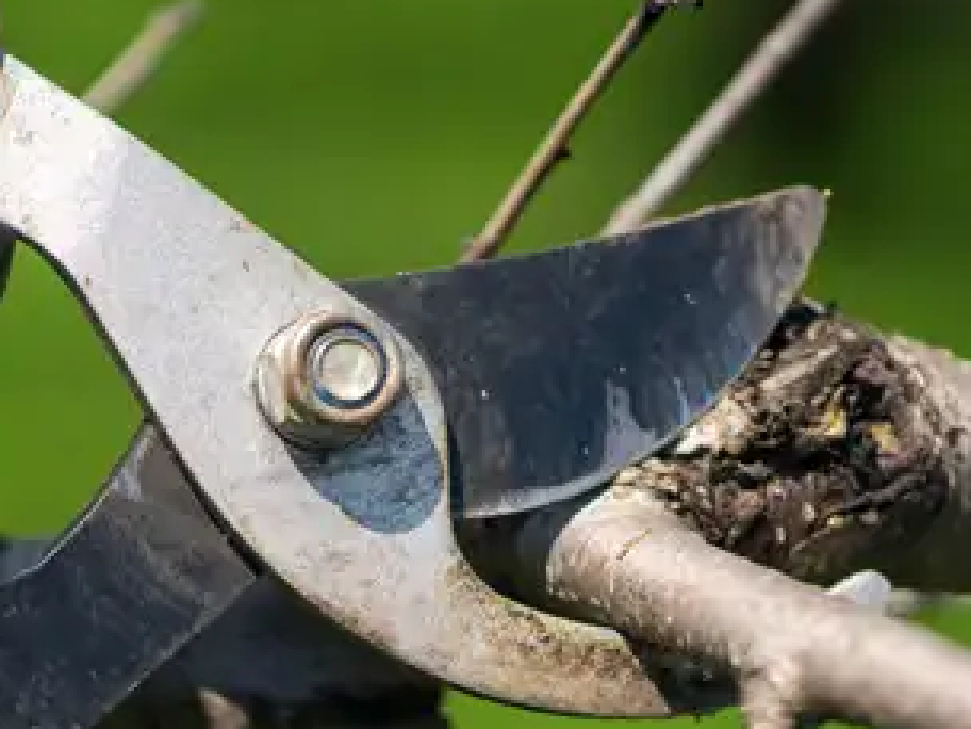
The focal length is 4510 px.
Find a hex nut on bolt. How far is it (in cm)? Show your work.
Pixel: (327, 378)
Edges: (257, 398), (400, 359)
Size in the image = √((400 - 257)² + (398 - 359)²) = 148 px
True size ≈ 2.2 cm
Depth = focal length × true size / size in the image = 4510 × 2.2 / 148 = 67.0 cm
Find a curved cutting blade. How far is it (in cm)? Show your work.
Pixel: (598, 340)
Edges: (451, 410), (816, 244)
Size in the image = √((816 - 451)² + (410 - 244)²) = 401 px
True size ≈ 6.0 cm
Depth = focal length × true size / size in the image = 4510 × 6.0 / 401 = 67.5 cm
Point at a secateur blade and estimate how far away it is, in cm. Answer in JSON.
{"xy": [180, 573], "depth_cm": 66.6}
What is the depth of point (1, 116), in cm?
66.7
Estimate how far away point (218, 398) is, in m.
0.666
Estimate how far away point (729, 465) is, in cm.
67.5
